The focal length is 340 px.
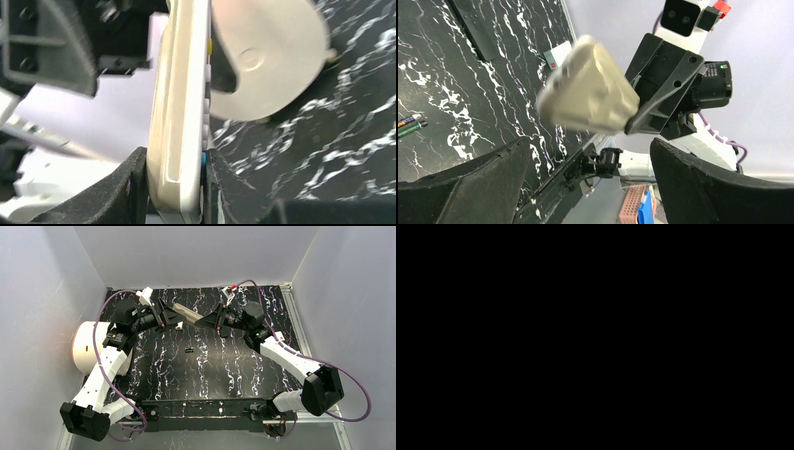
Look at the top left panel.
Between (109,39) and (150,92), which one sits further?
(150,92)

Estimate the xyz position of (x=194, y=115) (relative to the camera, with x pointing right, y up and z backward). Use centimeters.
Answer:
(-0.1, -0.1, -12.1)

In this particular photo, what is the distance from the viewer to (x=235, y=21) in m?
0.460

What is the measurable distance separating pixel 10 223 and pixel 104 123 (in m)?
0.828

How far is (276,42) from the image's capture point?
0.490 metres

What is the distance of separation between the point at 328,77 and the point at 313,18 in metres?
0.114

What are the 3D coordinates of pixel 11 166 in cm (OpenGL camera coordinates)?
(-27.3, -8.0, -48.6)

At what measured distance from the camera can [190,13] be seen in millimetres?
136

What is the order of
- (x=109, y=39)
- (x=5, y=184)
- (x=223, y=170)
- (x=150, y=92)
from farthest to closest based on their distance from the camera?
(x=150, y=92) → (x=5, y=184) → (x=109, y=39) → (x=223, y=170)

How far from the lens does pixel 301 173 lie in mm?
497

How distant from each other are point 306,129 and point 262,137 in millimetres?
94

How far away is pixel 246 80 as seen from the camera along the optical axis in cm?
52.4

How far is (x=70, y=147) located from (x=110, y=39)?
666 mm

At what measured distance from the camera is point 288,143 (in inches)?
21.59

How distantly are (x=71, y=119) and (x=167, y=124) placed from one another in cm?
75.7

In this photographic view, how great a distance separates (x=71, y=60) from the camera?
174 millimetres

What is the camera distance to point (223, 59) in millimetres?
226

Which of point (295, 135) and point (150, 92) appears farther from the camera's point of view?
point (150, 92)

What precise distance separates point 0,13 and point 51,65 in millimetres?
133

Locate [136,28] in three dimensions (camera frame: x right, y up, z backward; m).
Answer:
(-0.048, 0.065, -0.262)

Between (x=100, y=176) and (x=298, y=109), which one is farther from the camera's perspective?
(x=298, y=109)

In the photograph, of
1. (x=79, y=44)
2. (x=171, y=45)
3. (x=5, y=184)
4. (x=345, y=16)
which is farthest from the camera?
(x=345, y=16)

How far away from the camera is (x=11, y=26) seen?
19.1cm
